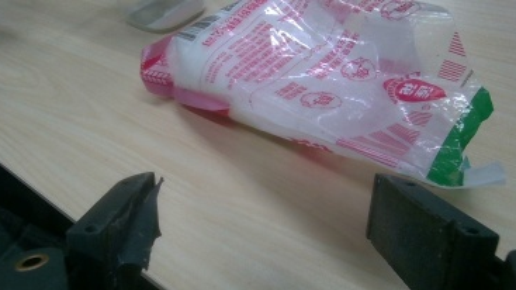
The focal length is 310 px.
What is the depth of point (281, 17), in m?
0.191
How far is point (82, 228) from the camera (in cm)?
6.5
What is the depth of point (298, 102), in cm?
15.8
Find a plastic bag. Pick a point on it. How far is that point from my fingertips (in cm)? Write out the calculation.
Where the fingertips would meet: pixel (258, 186), depth ≈ 11.2 cm
Plastic bag: pixel (290, 51), depth ≈ 17.8 cm
Ahead = object depth - fingertip depth = 17.8 - 11.2 = 6.6 cm
Right of the fingertips ≈ 2.4 cm
Down from the fingertips ≈ -7.5 cm
Straight-line distance = sqrt(ahead^2 + right^2 + down^2) = sqrt(6.6^2 + 2.4^2 + (-7.5)^2) = 10.3 cm
